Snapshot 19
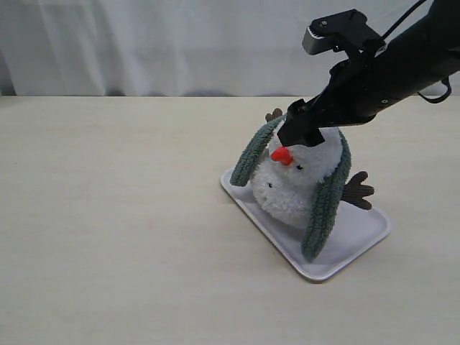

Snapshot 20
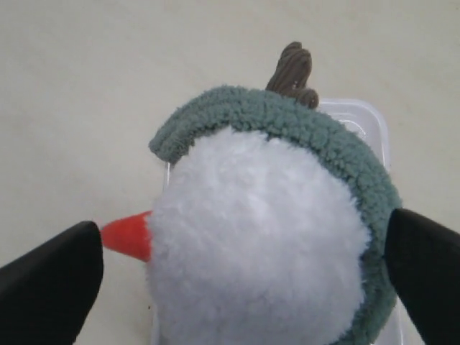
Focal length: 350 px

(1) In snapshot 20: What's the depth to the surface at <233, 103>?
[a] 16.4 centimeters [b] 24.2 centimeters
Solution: [a] 16.4 centimeters
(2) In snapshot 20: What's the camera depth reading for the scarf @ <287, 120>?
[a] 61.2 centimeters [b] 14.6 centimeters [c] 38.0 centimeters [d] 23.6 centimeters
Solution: [b] 14.6 centimeters
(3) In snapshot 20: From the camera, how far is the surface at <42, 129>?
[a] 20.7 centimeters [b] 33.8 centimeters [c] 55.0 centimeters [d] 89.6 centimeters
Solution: [b] 33.8 centimeters
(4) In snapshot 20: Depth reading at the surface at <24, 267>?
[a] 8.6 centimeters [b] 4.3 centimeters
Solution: [a] 8.6 centimeters
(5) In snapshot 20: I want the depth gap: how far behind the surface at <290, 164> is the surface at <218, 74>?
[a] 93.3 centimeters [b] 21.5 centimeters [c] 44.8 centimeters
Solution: [b] 21.5 centimeters
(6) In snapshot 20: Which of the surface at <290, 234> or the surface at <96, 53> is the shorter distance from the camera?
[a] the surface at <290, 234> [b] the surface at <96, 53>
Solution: [a] the surface at <290, 234>
